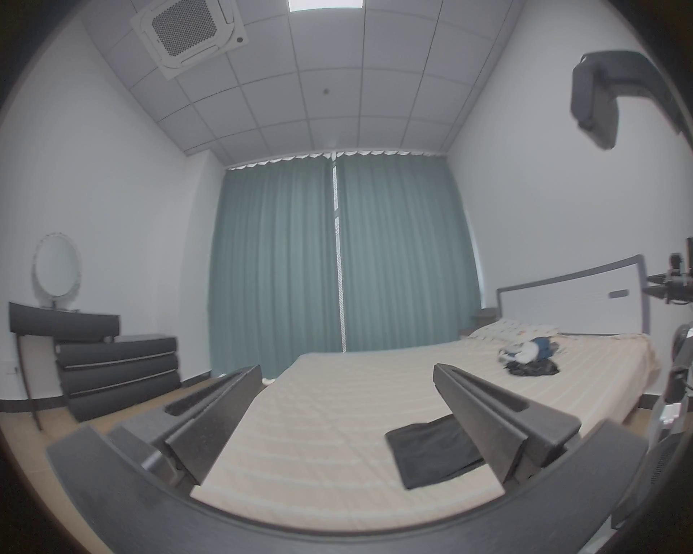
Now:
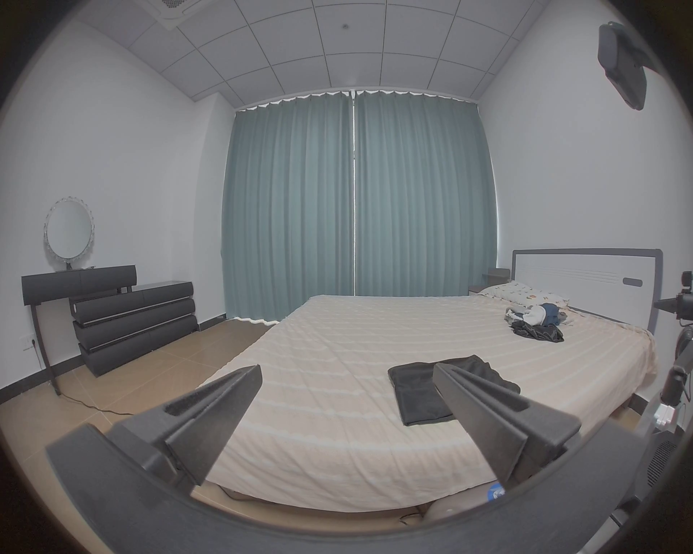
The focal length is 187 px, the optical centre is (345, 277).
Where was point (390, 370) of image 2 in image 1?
[387, 435]
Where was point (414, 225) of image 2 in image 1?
[398, 277]
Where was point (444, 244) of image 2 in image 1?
[428, 292]
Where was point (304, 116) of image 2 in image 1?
[290, 177]
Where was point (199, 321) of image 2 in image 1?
[183, 379]
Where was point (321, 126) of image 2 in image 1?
[305, 187]
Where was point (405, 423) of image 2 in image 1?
[406, 488]
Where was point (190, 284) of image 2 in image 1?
[174, 339]
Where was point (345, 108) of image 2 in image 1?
[327, 169]
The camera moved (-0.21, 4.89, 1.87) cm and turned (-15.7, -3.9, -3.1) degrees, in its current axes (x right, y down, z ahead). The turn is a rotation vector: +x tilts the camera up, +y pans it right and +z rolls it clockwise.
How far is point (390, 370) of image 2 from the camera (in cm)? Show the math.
Match in image 1: (387, 435)
Lens distortion: too large to triangulate
Depth ≈ 49.9 cm
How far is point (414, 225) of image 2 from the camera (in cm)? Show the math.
Match in image 1: (398, 277)
Lens distortion: small
Corrected for the turn = (398, 277) rotated by (15.7, 3.9, 3.1) degrees = (416, 227)
Disparity in x = 416 - 414 = 2 px, too small to triangulate
Depth ≈ 189.3 cm
